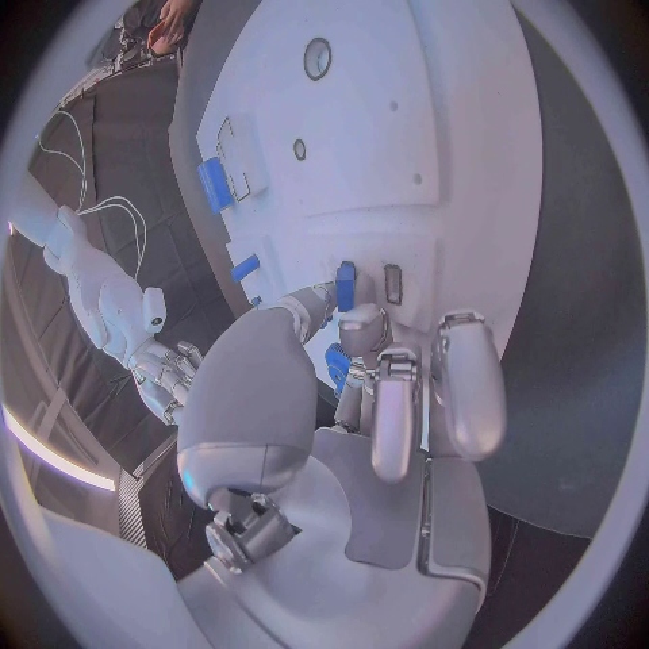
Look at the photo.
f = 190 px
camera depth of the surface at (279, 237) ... 185 mm.
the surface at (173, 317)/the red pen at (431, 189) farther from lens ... Red pen not visible.
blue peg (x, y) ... (345, 285)
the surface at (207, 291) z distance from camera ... 990 mm.
